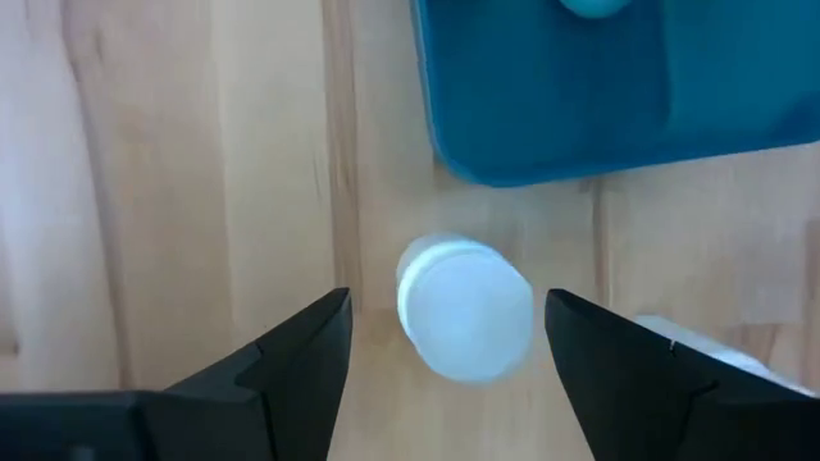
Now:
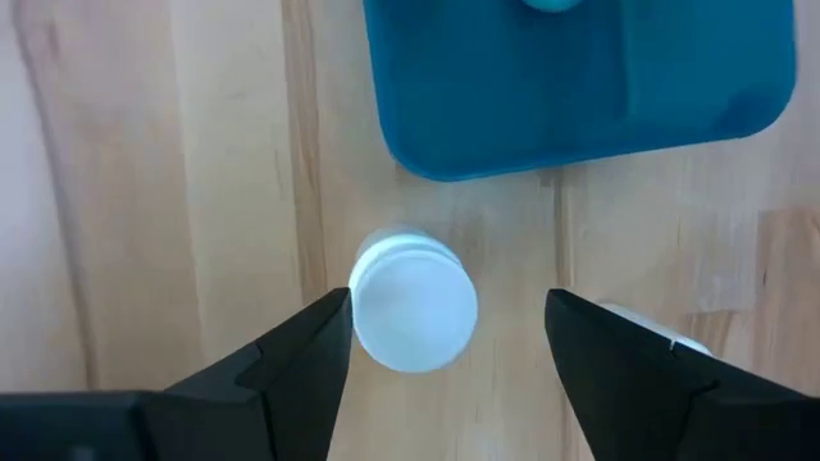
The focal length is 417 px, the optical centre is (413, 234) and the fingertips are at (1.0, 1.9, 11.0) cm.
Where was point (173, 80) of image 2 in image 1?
[213, 82]
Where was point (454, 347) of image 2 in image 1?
[509, 356]
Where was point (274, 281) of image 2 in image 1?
[311, 287]
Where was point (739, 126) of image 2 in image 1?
[793, 133]
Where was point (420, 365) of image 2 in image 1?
[475, 373]
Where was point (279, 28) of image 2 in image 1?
[320, 31]
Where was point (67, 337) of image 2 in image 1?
[104, 339]
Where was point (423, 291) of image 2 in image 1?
[477, 299]
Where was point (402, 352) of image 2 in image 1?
[458, 359]
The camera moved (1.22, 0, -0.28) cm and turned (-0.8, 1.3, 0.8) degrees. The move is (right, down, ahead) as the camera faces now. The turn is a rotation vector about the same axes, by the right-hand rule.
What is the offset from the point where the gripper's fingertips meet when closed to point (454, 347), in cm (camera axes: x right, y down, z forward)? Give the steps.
Match in image 1: (509, 356)
Lens distortion: small
Corrected for the turn = (509, 356) rotated by (0.8, -1.3, -0.8) degrees = (500, 348)
Shift in x = 500 - 454 = 46 px
Pixels from centre = 500 - 413 = 87 px
Depth = (focal length * move right - pixels from centre * move ahead) / shift = (417 * 1.22 - 87 * (-0.28)) / 46 = (508.74 - (-24.36)) / 46 = 533.1 / 46 = 11.6 cm
Right of the camera = (x - centre x) * depth / focal length = (454 - 413) * 11.6 / 417 = 1.1 cm
Down from the camera = (y - centre y) * depth / focal length = (347 - 234) * 11.6 / 417 = 3.1 cm
From the fingertips = (right, down, depth) - fingertips = (1.1, 3.1, 11.6) - (1.0, 1.9, 11.0) = (0.1, 1.2, 0.6) cm
If I closed now, would that point be between the fingertips? maybe
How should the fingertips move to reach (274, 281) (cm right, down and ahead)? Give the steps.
Match in image 1: (311, 287)
Lens distortion: small
Corrected for the turn = (311, 287) rotated by (0.8, -1.3, -0.8) degrees = (302, 283)
Shift in x = 302 - 274 = 28 px
Pixels from centre = 302 - 413 = -111 px
Depth = (focal length * move right - pixels from centre * move ahead) / shift = (417 * 1.22 - (-111) * (-0.28)) / 28 = (508.74 - 31.08) / 28 = 477.66 / 28 = 17.1 cm
Right of the camera = (x - centre x) * depth / focal length = (274 - 413) * 17.1 / 417 = -5.7 cm
Down from the camera = (y - centre y) * depth / focal length = (281 - 234) * 17.1 / 417 = 1.9 cm
From the fingertips = (right, down, depth) - fingertips = (-5.7, 1.9, 17.1) - (1.0, 1.9, 11.0) = (-6.7, 0.0, 6.1) cm
If I closed now, would that point be between the fingertips? no
